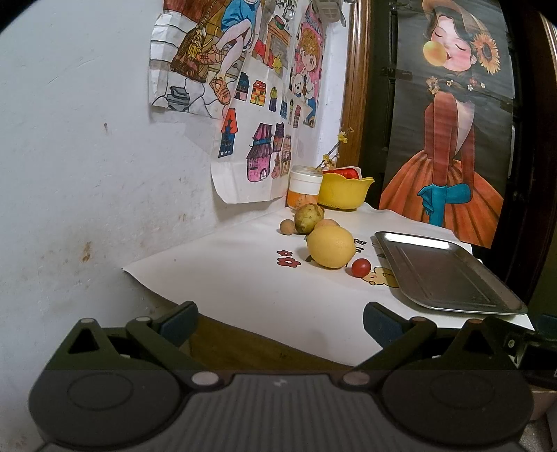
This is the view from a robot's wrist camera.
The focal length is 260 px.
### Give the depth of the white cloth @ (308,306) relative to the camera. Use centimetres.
Estimated at 24.0 centimetres.

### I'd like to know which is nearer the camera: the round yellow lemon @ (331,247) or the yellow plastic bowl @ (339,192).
The round yellow lemon is nearer the lens.

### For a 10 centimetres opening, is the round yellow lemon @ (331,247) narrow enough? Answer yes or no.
Yes.

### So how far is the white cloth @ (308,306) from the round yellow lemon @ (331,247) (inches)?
Best guess: 3.9 inches.

